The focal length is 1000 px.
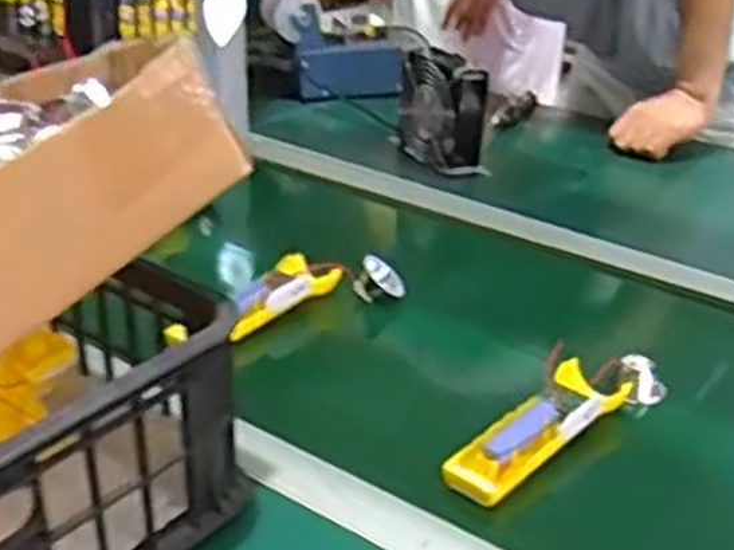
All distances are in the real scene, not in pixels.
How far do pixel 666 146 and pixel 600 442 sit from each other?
56.9 cm

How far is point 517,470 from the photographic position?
2.118 feet

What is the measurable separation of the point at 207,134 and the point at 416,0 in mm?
1228

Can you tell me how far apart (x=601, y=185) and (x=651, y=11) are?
0.726ft

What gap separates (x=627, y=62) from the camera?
51.14 inches

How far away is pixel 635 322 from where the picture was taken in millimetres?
1413

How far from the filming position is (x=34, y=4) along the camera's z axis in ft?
4.172

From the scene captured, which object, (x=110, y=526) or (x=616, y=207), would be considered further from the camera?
(x=616, y=207)

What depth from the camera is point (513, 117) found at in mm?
1295

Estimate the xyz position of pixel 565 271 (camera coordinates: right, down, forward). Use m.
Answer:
(0.276, -0.004, 1.389)

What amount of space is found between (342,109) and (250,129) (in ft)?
0.435

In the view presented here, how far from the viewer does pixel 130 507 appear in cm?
56.7

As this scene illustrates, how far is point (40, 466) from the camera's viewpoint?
0.480m

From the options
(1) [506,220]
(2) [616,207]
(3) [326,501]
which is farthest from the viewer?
(2) [616,207]

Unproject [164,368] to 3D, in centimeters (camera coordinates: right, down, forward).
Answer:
(-10.6, 4.9, 52.1)

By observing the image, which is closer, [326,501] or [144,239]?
[144,239]

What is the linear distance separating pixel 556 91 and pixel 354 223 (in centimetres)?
57.9

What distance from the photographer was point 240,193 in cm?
119.7

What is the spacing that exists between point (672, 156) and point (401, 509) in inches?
28.39

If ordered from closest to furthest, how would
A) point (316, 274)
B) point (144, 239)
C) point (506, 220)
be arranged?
point (144, 239) → point (316, 274) → point (506, 220)

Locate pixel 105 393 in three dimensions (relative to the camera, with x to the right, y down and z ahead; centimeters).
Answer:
(-13.0, 5.9, 49.5)

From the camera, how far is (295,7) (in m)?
1.287

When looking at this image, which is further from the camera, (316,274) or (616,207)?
(616,207)
